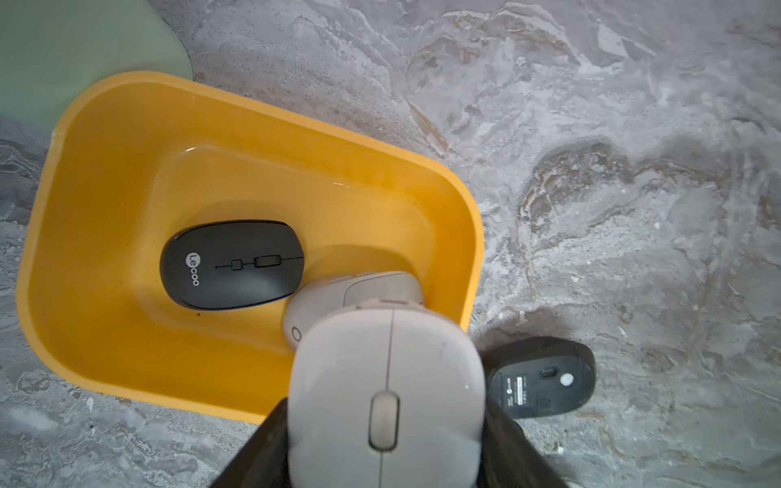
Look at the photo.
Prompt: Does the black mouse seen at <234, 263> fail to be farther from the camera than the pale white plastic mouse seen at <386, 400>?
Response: No.

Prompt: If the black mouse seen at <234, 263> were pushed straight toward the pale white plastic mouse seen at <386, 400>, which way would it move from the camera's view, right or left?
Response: Right.

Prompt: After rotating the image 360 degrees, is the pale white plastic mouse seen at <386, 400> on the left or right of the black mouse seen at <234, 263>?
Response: Right.

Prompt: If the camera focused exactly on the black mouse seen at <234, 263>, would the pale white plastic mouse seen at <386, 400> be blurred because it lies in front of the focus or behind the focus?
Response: In front of the focus.

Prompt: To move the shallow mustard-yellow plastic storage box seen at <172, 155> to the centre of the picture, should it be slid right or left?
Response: Right.

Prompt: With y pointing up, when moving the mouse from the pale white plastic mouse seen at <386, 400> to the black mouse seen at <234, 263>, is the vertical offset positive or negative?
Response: Positive.

